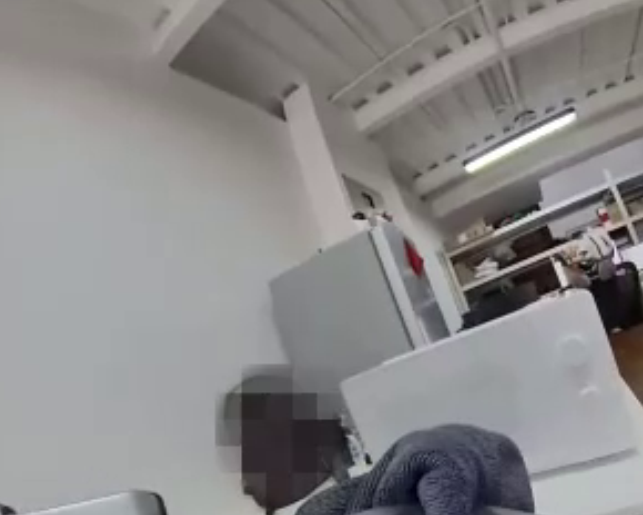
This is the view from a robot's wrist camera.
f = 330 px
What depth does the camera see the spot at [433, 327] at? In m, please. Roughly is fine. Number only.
1.3
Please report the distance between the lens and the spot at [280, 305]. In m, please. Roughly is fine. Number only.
1.4
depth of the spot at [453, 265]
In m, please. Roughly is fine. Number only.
3.6
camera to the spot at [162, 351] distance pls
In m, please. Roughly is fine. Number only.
1.1
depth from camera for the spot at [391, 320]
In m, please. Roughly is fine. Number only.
1.2
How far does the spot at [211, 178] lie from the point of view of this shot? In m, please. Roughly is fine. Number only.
1.6
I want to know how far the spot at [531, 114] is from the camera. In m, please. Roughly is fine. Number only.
2.5
